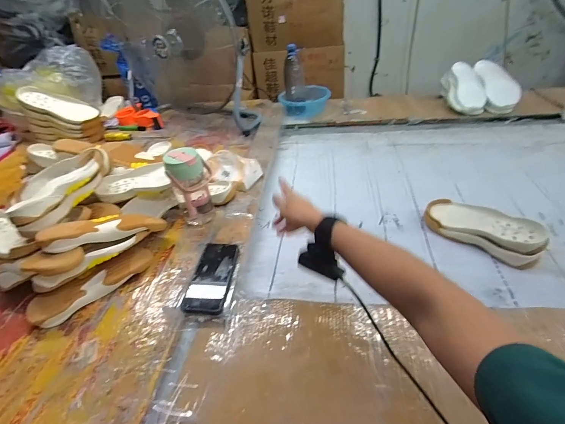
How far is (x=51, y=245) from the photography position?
1.814ft

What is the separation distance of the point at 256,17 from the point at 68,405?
2165 mm

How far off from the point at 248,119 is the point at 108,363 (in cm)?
102.9

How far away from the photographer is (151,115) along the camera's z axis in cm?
124.4

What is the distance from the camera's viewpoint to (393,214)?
30.91 inches

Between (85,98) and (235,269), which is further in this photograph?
(85,98)

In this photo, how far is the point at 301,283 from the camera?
0.638 metres

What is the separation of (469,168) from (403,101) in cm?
54.6

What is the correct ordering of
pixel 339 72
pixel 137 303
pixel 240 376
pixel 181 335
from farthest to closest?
pixel 339 72 → pixel 137 303 → pixel 181 335 → pixel 240 376

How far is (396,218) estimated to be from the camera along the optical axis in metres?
0.774

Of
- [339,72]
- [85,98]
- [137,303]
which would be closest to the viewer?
[137,303]

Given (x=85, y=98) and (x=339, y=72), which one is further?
(x=339, y=72)

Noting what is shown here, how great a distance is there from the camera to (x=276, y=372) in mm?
471

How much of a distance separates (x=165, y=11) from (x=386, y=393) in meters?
1.384

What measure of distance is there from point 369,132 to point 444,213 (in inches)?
21.61

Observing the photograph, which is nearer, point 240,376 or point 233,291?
point 240,376

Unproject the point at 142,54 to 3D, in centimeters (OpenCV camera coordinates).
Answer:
(-59.0, -66.6, 124.1)

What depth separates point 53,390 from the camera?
1.545 ft

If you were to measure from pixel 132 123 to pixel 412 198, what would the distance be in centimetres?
117.7

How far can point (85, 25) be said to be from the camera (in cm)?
207.9

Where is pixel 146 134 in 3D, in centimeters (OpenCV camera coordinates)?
(-57.5, -32.9, 124.8)

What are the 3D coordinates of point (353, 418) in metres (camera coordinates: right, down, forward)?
(0.103, 0.297, 0.425)

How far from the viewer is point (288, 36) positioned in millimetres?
1951
